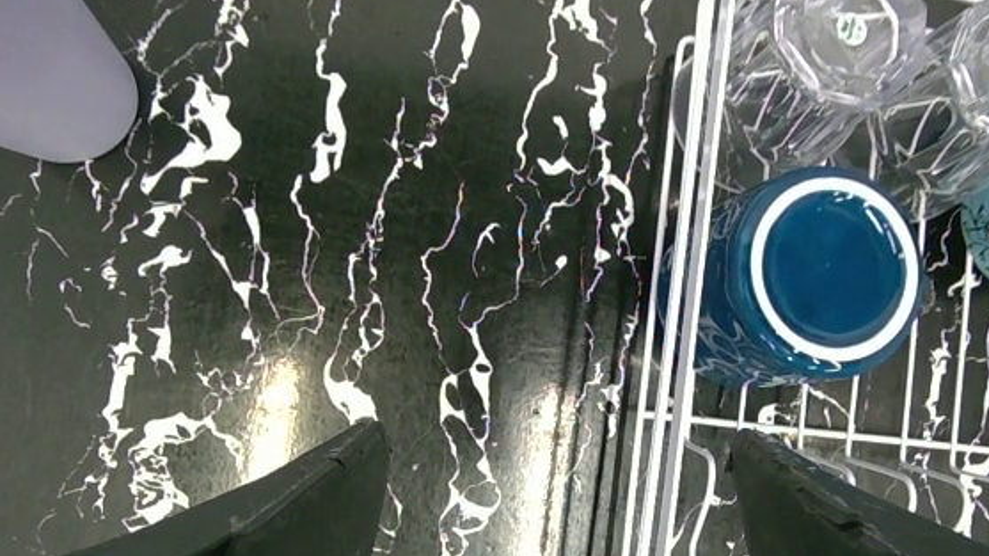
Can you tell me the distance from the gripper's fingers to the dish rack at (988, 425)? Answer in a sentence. That's about 0.346 meters.
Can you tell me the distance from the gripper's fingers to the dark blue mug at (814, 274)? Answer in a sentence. That's about 0.155 meters.
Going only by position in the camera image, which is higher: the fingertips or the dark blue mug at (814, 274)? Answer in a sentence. The dark blue mug at (814, 274) is higher in the camera image.
